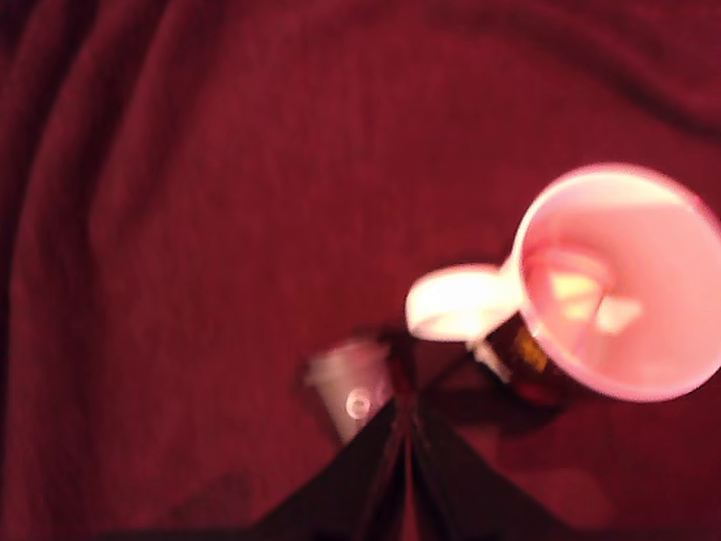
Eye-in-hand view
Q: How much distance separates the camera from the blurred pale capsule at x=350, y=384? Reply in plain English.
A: The photo places the blurred pale capsule at x=350, y=384 at a depth of 22.2 cm.
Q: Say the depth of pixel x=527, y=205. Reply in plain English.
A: In this image, the depth of pixel x=527, y=205 is roughly 29.0 cm.
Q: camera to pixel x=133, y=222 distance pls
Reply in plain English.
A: The camera's distance to pixel x=133, y=222 comes out to 26.0 cm.
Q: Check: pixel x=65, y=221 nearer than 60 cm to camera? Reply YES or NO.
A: YES
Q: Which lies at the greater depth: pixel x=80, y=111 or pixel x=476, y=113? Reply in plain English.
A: Of the two, pixel x=80, y=111 and pixel x=476, y=113, the farther is pixel x=476, y=113.
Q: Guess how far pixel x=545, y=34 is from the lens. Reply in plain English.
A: Seen from the camera, pixel x=545, y=34 lies at a depth of 32.2 cm.
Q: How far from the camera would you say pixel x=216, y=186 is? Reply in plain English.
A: From the lens, pixel x=216, y=186 is about 27.2 cm away.
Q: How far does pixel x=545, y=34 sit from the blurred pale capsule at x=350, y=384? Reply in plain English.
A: The segment joining the blurred pale capsule at x=350, y=384 and pixel x=545, y=34 has a length of 22.4 cm.
